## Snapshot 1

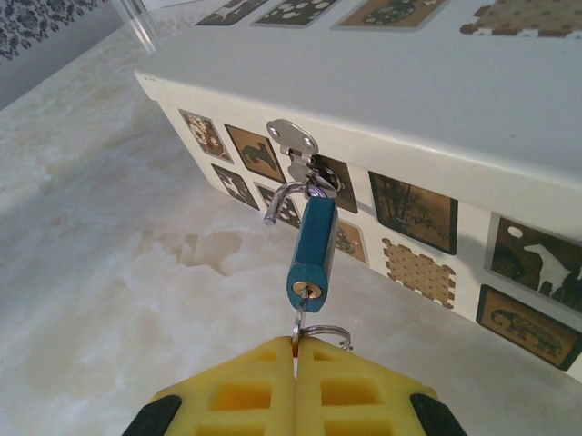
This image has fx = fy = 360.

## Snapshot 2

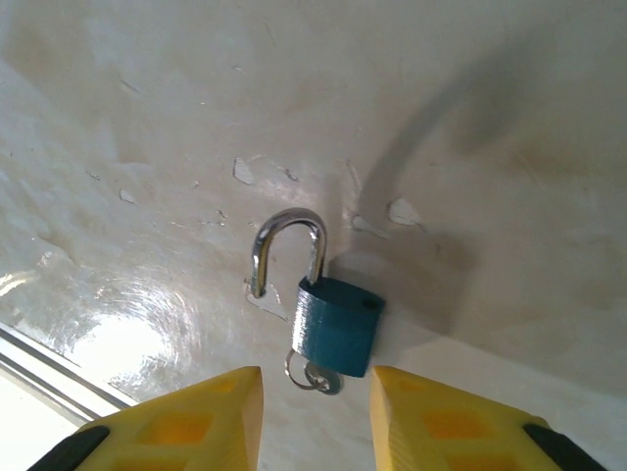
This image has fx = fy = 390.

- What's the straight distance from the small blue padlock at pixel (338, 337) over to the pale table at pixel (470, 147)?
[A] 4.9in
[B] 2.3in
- [B] 2.3in
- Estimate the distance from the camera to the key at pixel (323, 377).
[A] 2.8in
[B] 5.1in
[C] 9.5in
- [B] 5.1in
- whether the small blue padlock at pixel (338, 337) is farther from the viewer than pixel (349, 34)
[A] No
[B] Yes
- [B] Yes
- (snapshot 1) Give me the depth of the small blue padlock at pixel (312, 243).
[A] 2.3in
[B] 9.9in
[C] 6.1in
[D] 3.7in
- [D] 3.7in
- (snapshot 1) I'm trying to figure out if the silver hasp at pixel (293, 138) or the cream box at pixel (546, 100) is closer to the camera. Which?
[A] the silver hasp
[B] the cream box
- [B] the cream box
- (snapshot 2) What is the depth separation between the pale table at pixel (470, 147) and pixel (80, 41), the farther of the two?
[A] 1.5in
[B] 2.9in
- [A] 1.5in
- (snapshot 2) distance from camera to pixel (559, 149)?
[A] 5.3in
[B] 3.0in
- [B] 3.0in
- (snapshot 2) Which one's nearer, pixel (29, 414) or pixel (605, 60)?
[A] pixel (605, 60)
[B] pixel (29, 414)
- [A] pixel (605, 60)
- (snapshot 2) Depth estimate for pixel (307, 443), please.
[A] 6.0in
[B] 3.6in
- [A] 6.0in
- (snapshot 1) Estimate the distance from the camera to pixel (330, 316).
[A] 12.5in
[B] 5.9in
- [B] 5.9in
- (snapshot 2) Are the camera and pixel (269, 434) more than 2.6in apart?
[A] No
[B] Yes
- [B] Yes
